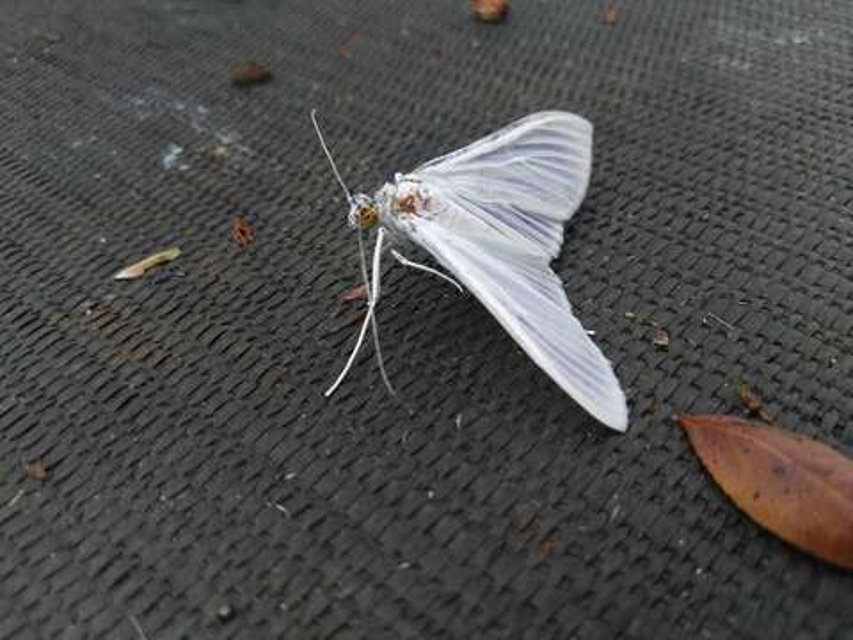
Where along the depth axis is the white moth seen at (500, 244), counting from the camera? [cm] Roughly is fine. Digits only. 9
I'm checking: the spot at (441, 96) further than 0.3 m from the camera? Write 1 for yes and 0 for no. 0
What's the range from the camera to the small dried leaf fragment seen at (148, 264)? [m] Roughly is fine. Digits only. 0.10
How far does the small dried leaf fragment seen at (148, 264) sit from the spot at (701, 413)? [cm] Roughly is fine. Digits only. 5
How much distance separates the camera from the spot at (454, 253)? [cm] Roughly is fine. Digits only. 9
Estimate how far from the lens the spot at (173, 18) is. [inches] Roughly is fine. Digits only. 5
